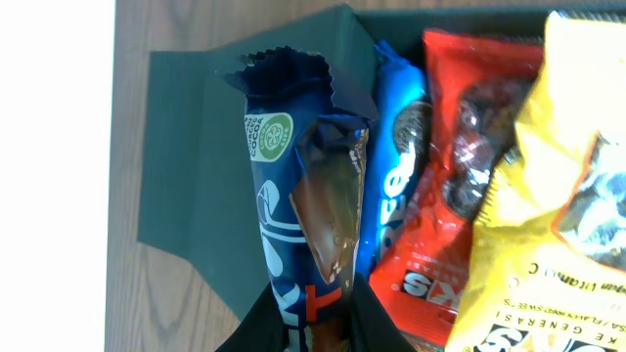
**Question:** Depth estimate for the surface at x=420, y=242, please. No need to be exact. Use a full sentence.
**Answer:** Seen from the camera, the surface at x=420, y=242 lies at a depth of 168 mm.

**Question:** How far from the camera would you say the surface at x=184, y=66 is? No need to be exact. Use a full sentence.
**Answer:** The z-distance from the camera to the surface at x=184, y=66 is 306 mm.

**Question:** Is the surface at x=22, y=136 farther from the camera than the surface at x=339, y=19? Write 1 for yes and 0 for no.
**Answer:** 1

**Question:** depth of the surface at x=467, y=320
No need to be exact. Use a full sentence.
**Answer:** Along the camera's viewing axis, the surface at x=467, y=320 is 137 mm out.

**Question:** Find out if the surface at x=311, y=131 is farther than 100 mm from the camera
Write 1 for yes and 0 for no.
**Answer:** 0

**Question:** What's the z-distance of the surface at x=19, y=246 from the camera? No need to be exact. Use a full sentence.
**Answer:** In camera coordinates, the surface at x=19, y=246 has a depth of 321 mm.

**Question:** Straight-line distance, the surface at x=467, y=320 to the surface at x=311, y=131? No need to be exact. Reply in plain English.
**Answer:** Straight-line distance, the surface at x=467, y=320 to the surface at x=311, y=131: 122 mm.

